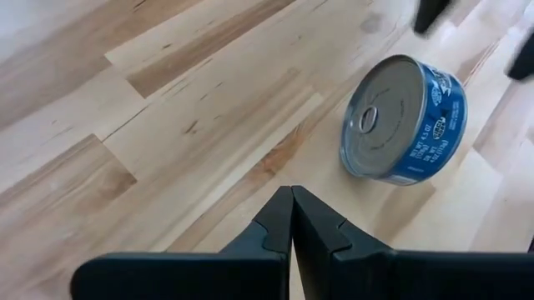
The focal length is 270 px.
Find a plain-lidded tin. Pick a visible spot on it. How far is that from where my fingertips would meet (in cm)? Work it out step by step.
Where the fingertips would meet: pixel (293, 199), depth ≈ 11.0 cm
Plain-lidded tin: pixel (405, 120), depth ≈ 15.5 cm
Forward = object depth - fingertip depth = 15.5 - 11.0 = 4.5 cm
Right of the fingertips ≈ 6.9 cm
Down from the fingertips ≈ -3.8 cm
Straight-line distance = √(forward² + right² + down²) = √(4.5² + 6.9² + (-3.8)²) = 9.1 cm
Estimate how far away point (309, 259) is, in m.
0.077
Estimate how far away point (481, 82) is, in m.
0.296
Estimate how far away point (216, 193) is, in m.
0.188
